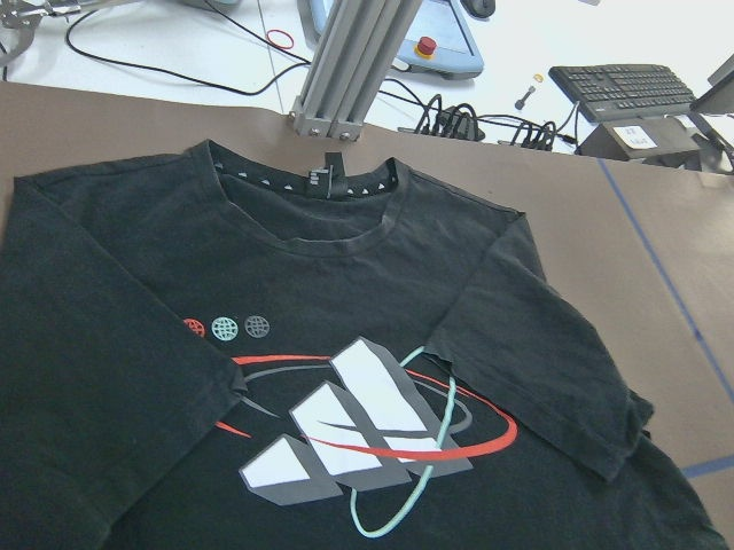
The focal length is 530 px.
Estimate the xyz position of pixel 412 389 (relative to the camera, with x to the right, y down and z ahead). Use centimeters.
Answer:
(3.4, 8.6, 41.1)

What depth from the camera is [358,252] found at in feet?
1.522

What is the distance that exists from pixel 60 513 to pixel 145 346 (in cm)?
10.7

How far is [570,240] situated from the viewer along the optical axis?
598 mm

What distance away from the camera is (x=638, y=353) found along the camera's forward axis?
537 mm

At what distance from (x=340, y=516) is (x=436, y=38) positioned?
0.806m

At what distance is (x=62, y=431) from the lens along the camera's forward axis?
0.999 ft

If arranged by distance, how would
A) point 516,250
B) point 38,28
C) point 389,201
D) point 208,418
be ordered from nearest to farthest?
1. point 208,418
2. point 389,201
3. point 516,250
4. point 38,28

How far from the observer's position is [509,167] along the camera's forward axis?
2.067 ft

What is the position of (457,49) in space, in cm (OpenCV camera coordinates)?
(15.2, -38.8, 90.6)

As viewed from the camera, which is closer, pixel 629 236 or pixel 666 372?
pixel 666 372

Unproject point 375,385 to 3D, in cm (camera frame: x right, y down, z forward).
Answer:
(0.6, 8.1, 40.2)

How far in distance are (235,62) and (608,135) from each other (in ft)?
1.941

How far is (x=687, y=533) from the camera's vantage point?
1.416 ft

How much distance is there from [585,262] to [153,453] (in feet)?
1.542

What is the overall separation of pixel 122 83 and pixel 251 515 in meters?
0.522

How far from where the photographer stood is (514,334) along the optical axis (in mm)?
477

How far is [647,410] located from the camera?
17.74 inches

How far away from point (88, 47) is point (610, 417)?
68.3 centimetres

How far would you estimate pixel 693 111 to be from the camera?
871 millimetres

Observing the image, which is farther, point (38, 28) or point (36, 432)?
point (38, 28)

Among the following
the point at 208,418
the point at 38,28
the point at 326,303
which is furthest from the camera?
the point at 38,28
